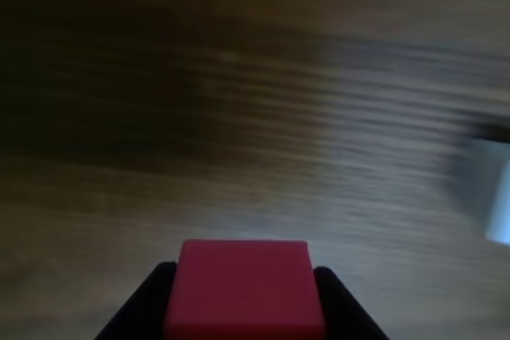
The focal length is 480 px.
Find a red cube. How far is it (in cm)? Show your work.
Location: (244, 321)
Edge pixels: (167, 311), (320, 311)
Apparent span = 320 - 167 = 153 px
Actual span ≈ 2.4 cm
Depth = focal length · actual span / apparent span = 480 · 2.4 / 153 = 7.5 cm
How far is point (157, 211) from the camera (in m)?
0.154
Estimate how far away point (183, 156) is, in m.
0.150
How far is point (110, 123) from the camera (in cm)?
14.7
